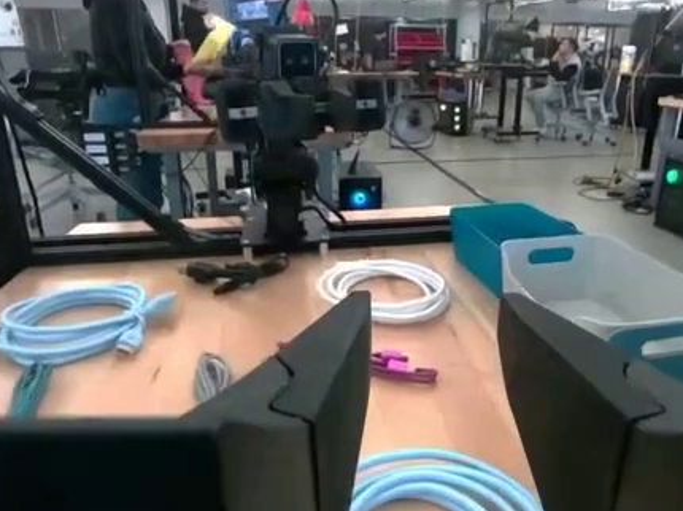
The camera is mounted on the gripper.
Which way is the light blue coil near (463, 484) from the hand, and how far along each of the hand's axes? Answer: 0.036 m to the right, 0.221 m down and 0.160 m forward
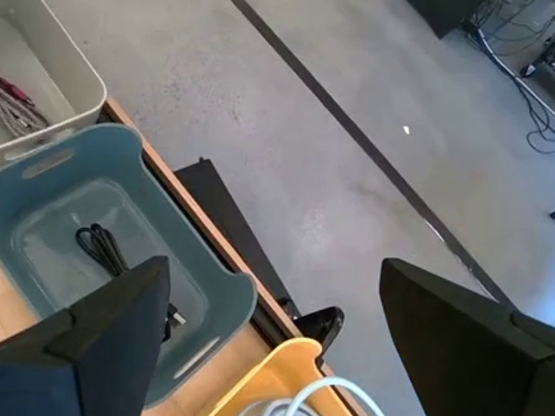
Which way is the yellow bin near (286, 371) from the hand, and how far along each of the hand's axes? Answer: 0.031 m to the right, 0.223 m down and 0.208 m forward
